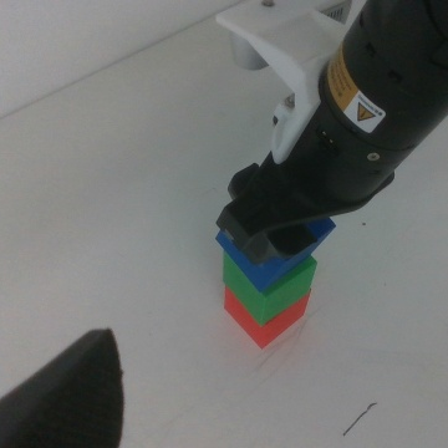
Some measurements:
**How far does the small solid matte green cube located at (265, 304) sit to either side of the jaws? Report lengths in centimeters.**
left: 1.2 cm

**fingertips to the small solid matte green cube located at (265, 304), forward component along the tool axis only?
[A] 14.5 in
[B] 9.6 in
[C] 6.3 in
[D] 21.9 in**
B

